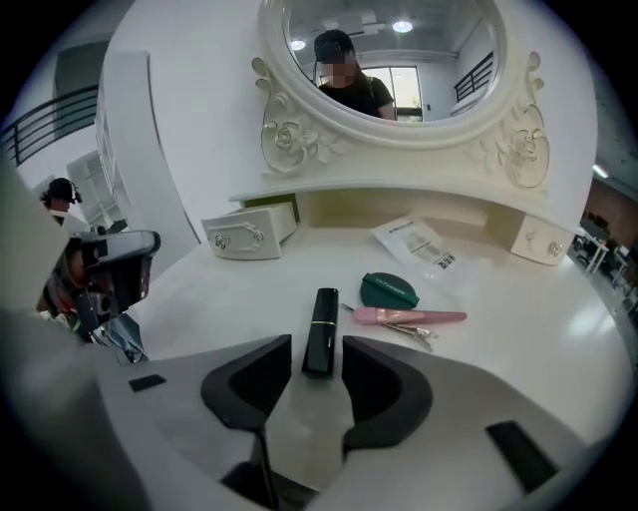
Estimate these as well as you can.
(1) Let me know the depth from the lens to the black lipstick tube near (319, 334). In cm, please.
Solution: Looks like 10.6 cm.
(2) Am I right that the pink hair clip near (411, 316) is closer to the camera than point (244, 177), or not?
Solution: Yes.
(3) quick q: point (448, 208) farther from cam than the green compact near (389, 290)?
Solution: Yes.
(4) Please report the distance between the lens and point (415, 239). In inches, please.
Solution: Close to 8.0 in.
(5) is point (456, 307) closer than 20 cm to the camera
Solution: Yes.
